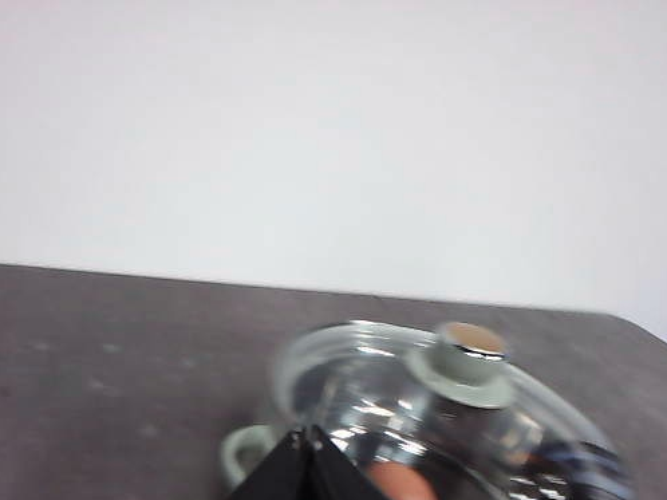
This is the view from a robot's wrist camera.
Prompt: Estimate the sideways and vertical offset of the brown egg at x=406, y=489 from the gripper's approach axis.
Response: 68 millimetres to the right and 178 millimetres down

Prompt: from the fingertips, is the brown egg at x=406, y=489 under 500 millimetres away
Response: yes

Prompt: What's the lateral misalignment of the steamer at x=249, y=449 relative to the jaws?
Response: 33 millimetres to the left

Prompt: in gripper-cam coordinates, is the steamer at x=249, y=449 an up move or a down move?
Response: down

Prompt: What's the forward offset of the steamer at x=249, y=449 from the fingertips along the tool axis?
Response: 199 millimetres

